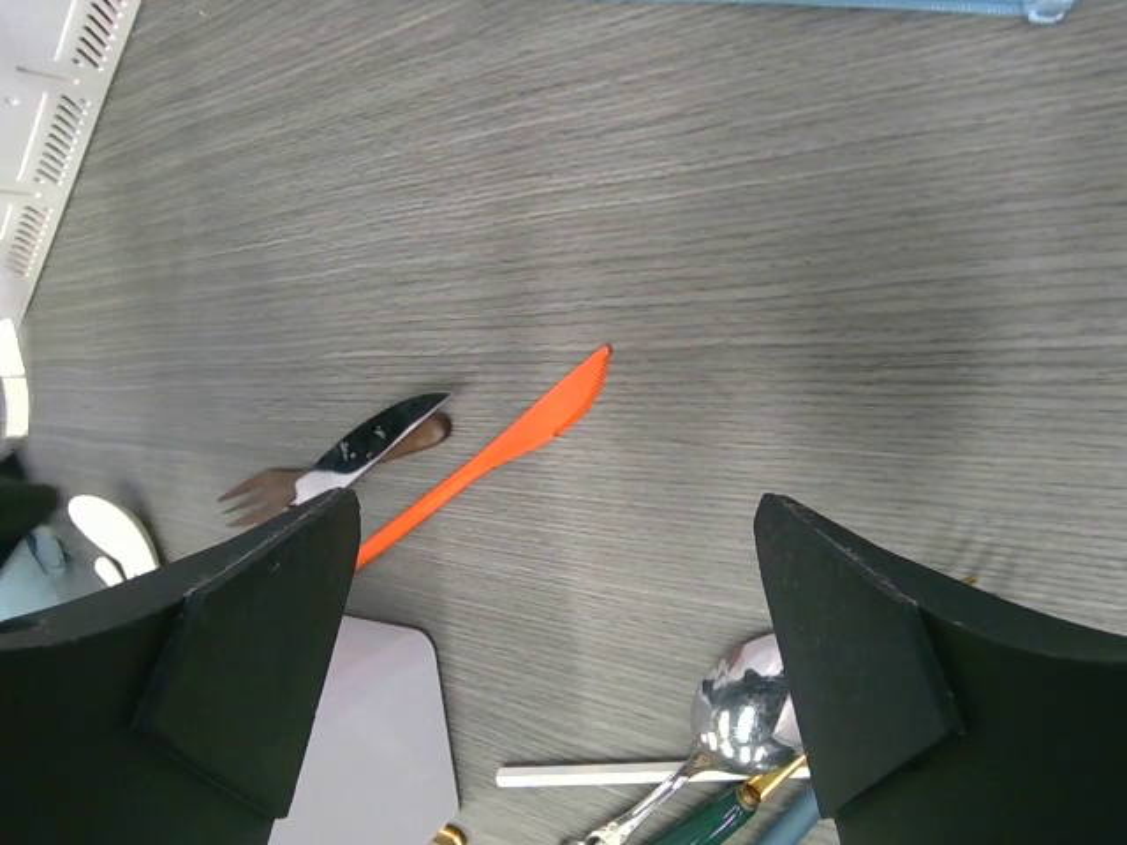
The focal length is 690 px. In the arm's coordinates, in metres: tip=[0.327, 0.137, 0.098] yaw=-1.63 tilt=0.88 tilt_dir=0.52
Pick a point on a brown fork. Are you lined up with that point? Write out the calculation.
Brown fork: pixel (268, 492)
Spot straight below the gripper: (701, 443)
Error right in the image: about -0.221 m
Error up in the image: about -0.049 m
Image right, in the arm's axes = (cos(yaw), sin(yaw)) = (cos(-1.63), sin(-1.63)) = (-0.059, -0.998)
Image up, in the arm's axes = (-sin(yaw), cos(yaw)) = (0.998, -0.059)
Move = error right * image right + error up * image up = -0.221 * (-0.059, -0.998) + (-0.049) * (0.998, -0.059) = (-0.036, 0.223) m
Target = tip + move = (0.327, 0.137) + (-0.036, 0.223) = (0.291, 0.360) m
Distance to move = sqrt((-0.036)^2 + 0.223^2) = 0.226 m
Lined up (within 0.02 m)? 0.226 >= 0.02, so no
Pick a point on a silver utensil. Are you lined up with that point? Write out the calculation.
Silver utensil: pixel (742, 717)
Spot straight below the gripper: (701, 443)
Error right in the image: about 0.019 m
Error up in the image: about -0.087 m
Image right, in the arm's axes = (cos(yaw), sin(yaw)) = (cos(-1.63), sin(-1.63)) = (-0.059, -0.998)
Image up, in the arm's axes = (-sin(yaw), cos(yaw)) = (0.998, -0.059)
Move = error right * image right + error up * image up = 0.019 * (-0.059, -0.998) + (-0.087) * (0.998, -0.059) = (-0.088, -0.014) m
Target = tip + move = (0.327, 0.137) + (-0.088, -0.014) = (0.239, 0.123) m
Distance to move = sqrt((-0.088)^2 + (-0.014)^2) = 0.089 m
Lined up (within 0.02 m)? 0.089 >= 0.02, so no
